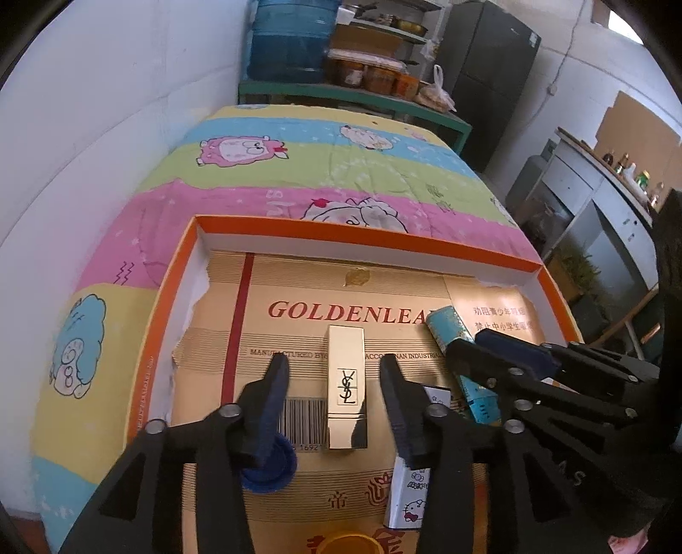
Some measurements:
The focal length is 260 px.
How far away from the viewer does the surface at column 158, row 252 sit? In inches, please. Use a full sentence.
The surface at column 158, row 252 sits 6.4 inches from the camera.
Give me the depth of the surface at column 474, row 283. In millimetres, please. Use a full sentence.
The camera is separated from the surface at column 474, row 283 by 203 millimetres.
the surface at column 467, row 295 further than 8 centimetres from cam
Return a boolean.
true
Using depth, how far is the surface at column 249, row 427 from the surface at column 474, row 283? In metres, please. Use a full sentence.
In the real scene, the surface at column 249, row 427 and the surface at column 474, row 283 are separated by 0.202 metres, point to point.
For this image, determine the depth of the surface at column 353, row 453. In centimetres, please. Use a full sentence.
Measured from the camera, the surface at column 353, row 453 is 11.1 centimetres away.
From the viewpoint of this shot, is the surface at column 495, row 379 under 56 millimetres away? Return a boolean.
false
